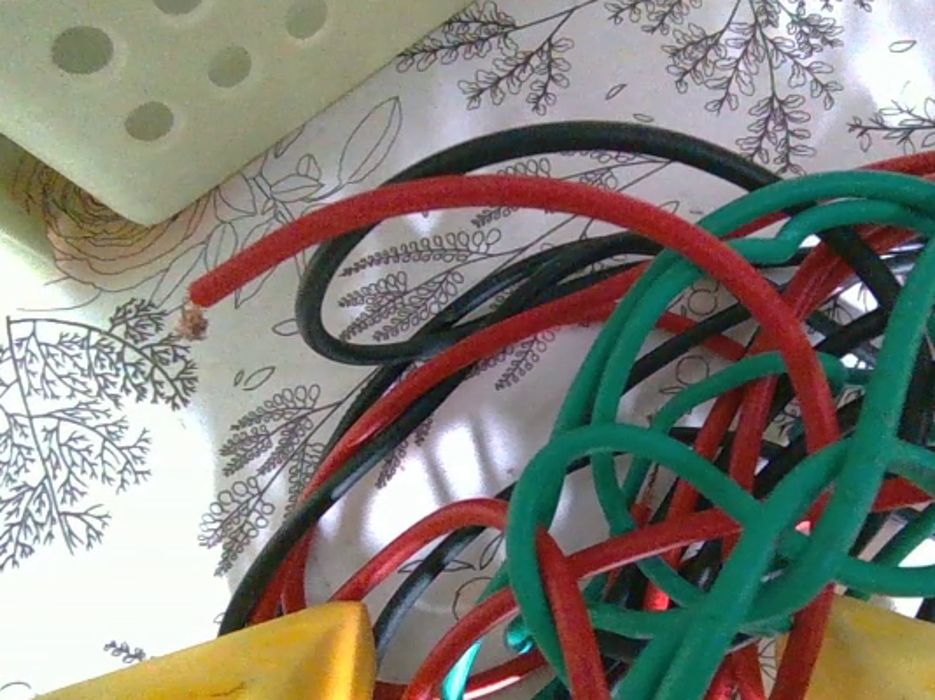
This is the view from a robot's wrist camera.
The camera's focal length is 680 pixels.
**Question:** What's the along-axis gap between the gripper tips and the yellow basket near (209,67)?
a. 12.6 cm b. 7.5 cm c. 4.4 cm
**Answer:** c. 4.4 cm

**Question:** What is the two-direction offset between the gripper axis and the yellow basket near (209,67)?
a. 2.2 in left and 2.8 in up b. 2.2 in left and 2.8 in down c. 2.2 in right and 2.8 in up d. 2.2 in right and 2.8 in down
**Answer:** a. 2.2 in left and 2.8 in up

